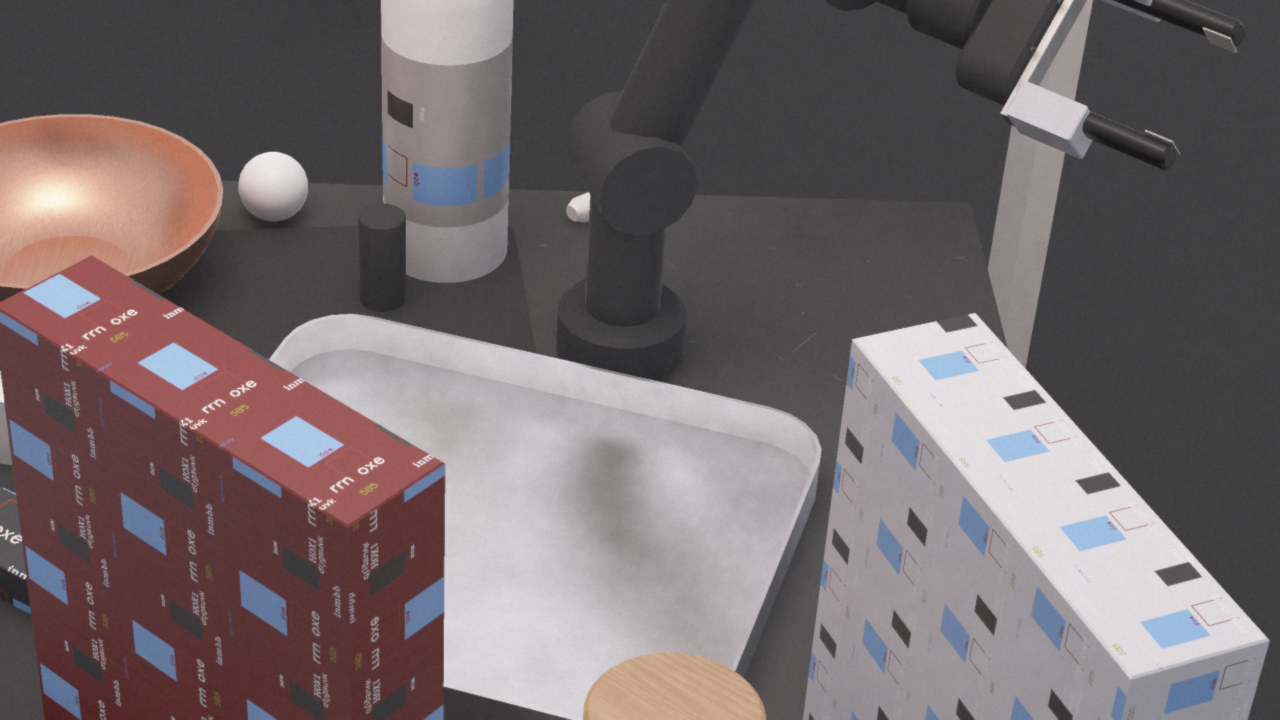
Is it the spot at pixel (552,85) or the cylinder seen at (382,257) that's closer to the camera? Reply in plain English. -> The cylinder seen at (382,257), I think.
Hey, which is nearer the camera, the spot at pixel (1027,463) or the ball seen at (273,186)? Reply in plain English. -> The spot at pixel (1027,463) is closer.
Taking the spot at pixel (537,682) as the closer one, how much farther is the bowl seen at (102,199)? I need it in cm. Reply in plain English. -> The gap is 31 centimeters.
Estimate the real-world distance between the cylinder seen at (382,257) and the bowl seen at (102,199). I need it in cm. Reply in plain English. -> 20 centimeters or so.
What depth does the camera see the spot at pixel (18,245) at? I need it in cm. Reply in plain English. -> The camera is 147 centimeters from the spot at pixel (18,245).
